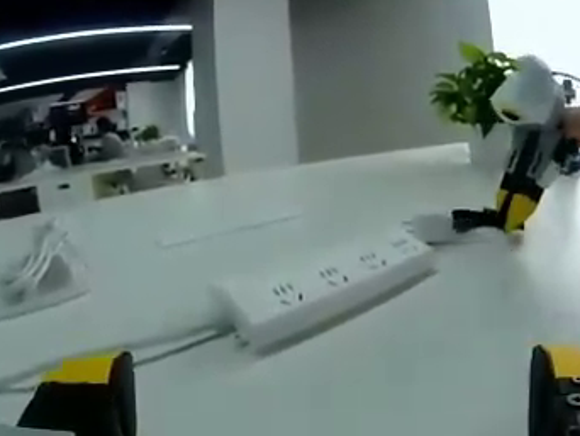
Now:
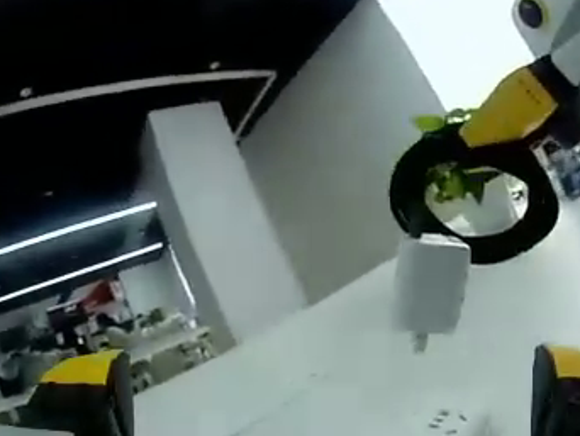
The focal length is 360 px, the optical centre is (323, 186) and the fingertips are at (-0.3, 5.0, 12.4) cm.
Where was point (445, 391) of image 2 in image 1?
[385, 242]
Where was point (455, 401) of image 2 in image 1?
[385, 250]
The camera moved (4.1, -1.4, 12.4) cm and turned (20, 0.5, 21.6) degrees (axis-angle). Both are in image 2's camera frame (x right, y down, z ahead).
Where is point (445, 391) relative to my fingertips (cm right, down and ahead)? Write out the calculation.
In image 1: (385, 242)
Lens distortion: too large to triangulate
Depth ≈ 27.5 cm
Right of the camera ≈ 11.1 cm
Down from the camera ≈ 18.5 cm
Offset = (right, down, depth) − fingertips = (11.1, 18.5, 27.5) − (-0.3, 5.0, 12.4) = (11.4, 13.5, 15.1) cm
Between the fingers? no
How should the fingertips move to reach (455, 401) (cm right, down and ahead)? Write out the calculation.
In image 1: (385, 250)
Lens distortion: too large to triangulate
Depth ≈ 20.1 cm
Right of the camera ≈ 9.0 cm
Down from the camera ≈ 14.6 cm
Offset = (right, down, depth) − fingertips = (9.0, 14.6, 20.1) − (-0.3, 5.0, 12.4) = (9.3, 9.6, 7.7) cm
Between the fingers? no
